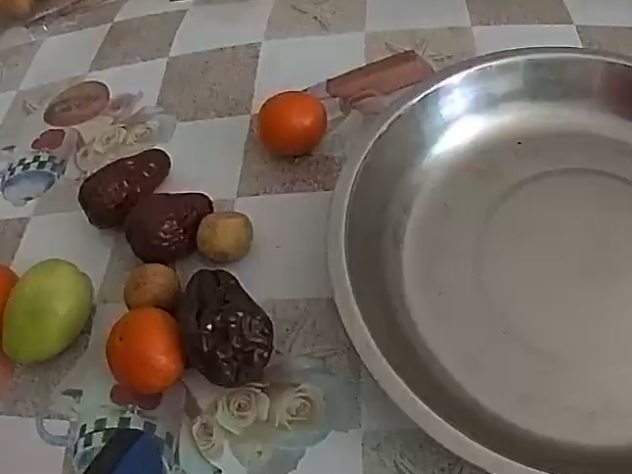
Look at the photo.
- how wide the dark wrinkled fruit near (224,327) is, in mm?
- 35 millimetres
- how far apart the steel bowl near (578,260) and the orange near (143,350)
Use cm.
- 19 centimetres
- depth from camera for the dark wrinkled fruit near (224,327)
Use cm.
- 22 centimetres
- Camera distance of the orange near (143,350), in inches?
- 9 inches
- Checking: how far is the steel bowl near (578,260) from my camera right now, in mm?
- 266 millimetres
